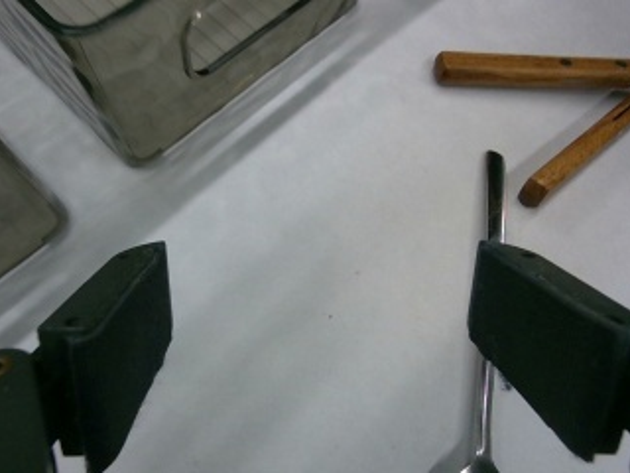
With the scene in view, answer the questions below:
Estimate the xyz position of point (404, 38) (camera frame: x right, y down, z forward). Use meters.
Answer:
(0.046, -0.103, 0.226)

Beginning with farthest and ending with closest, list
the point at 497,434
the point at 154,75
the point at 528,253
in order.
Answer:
the point at 497,434
the point at 154,75
the point at 528,253

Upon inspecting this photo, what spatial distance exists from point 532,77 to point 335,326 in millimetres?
155

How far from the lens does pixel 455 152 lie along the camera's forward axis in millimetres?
205

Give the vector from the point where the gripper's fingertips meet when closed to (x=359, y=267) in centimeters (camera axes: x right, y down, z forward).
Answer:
(1.6, 0.5, 6.5)

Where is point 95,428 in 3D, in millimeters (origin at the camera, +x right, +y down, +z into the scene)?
(-34, 30, 64)

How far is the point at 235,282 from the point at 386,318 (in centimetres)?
6.2

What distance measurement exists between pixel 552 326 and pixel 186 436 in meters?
0.12

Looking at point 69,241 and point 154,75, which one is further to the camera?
point 69,241

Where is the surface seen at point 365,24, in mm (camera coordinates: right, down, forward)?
(26, -111, 225)

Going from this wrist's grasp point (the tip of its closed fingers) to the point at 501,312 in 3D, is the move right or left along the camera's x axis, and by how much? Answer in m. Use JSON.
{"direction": "right", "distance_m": 0.035}

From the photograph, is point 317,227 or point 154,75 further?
point 317,227

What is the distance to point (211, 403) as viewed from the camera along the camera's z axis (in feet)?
0.50

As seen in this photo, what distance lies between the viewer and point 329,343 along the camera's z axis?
167 millimetres

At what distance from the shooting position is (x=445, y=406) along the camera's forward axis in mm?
165

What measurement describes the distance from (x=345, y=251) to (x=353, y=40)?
114 millimetres

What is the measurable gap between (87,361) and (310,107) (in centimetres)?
16.6

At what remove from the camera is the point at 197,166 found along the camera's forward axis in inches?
7.26

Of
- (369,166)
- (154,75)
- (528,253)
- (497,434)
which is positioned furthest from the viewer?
(369,166)

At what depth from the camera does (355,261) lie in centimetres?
18.0

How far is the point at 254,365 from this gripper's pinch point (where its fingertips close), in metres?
0.07

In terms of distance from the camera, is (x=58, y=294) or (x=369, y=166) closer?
(x=58, y=294)

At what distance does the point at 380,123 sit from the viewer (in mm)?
205

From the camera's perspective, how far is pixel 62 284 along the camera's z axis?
159mm

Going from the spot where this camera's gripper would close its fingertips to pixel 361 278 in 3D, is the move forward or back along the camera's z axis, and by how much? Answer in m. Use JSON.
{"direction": "forward", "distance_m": 0.064}

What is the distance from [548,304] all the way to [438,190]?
126mm

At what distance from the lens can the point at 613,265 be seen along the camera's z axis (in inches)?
7.72
